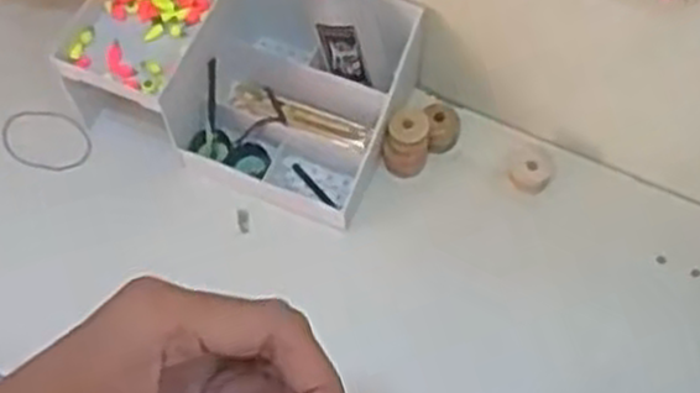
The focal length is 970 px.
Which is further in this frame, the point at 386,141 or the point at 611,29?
the point at 386,141

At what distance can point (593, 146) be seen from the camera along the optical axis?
74.0cm

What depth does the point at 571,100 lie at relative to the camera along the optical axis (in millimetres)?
711

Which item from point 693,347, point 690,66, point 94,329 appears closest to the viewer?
point 94,329

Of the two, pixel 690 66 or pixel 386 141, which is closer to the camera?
pixel 690 66

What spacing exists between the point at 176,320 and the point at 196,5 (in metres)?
0.462

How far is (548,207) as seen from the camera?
0.741 m

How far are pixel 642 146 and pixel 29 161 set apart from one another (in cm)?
47.0

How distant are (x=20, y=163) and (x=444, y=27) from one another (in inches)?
13.75

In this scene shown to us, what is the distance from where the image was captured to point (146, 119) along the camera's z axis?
2.500ft

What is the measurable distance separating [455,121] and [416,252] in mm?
108

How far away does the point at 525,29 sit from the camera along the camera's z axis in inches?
26.28

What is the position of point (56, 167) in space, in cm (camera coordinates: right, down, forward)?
(-23.2, -2.3, 76.4)

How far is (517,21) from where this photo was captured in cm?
66.5

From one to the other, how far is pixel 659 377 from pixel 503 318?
0.377ft

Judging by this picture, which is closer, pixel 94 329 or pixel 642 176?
pixel 94 329

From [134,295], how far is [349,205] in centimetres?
43.5

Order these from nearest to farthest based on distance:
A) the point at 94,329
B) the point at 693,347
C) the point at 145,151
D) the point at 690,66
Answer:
the point at 94,329, the point at 690,66, the point at 693,347, the point at 145,151

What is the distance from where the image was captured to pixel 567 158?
2.472ft

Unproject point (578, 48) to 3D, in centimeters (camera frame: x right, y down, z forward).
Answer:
(15.3, -9.9, 65.7)

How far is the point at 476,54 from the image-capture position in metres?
0.724

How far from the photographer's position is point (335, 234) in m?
0.730

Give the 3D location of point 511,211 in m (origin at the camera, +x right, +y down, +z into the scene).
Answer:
(0.123, 0.012, 0.741)
